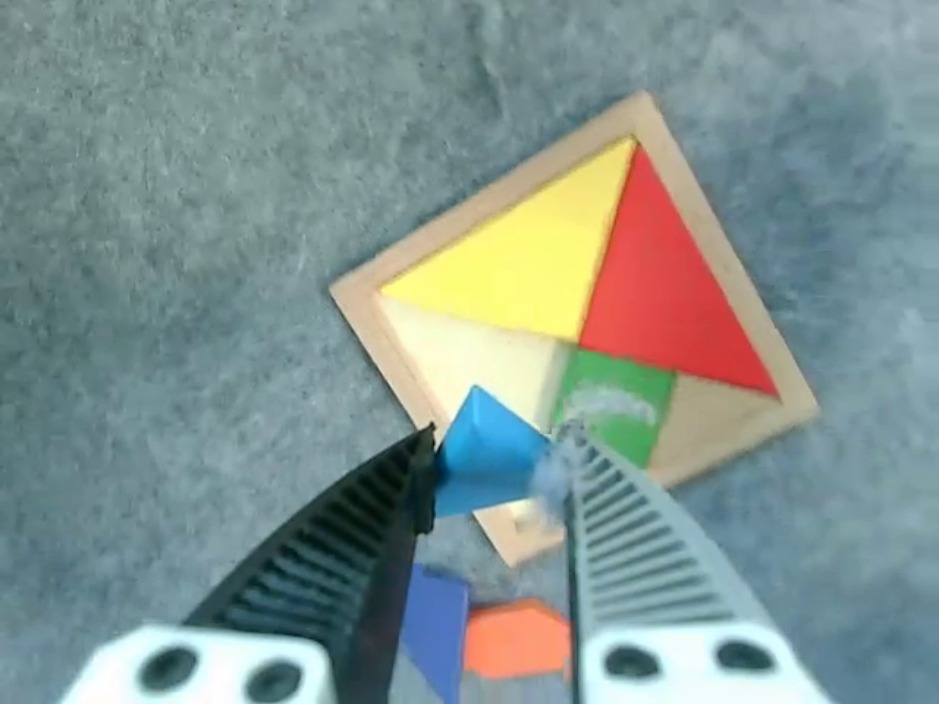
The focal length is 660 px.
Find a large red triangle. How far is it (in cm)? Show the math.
Location: (660, 311)
Opposite edges: (580, 341), (710, 269)
Size in pixels = √((710 - 580)² + (341 - 269)²) = 149 px
Real size ≈ 4.7 cm
Distance from the camera = focal length · real size / size in pixels = 660 · 4.7 / 149 = 20.8 cm
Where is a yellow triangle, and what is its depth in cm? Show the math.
Location: (523, 272)
Opposite edges: (505, 211), (579, 331)
Size in pixels = √((579 - 505)² + (331 - 211)²) = 141 px
Real size ≈ 4.6 cm
Distance from the camera = focal length · real size / size in pixels = 660 · 4.6 / 141 = 21.5 cm
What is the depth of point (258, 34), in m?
0.221
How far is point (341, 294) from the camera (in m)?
0.228
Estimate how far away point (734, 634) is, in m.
0.075
